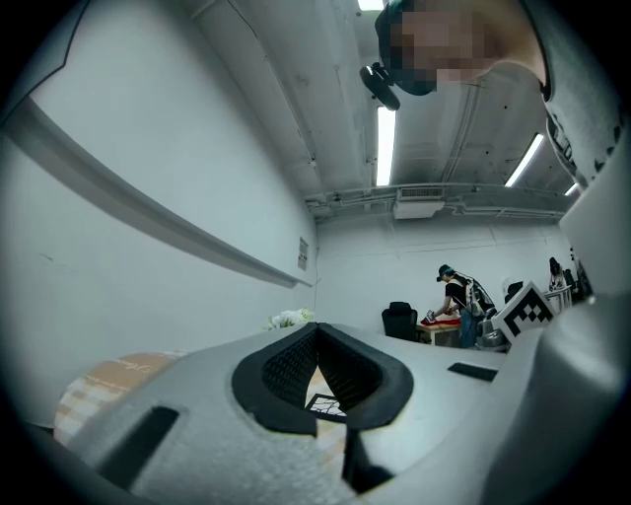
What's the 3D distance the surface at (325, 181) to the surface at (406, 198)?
154 centimeters.
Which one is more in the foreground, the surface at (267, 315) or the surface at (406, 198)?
The surface at (267, 315).
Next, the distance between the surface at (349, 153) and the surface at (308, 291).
258 centimeters.
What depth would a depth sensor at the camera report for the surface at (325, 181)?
270 centimeters.
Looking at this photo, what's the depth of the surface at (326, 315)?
278 centimeters.
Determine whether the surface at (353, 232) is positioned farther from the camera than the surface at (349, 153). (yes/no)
Yes.
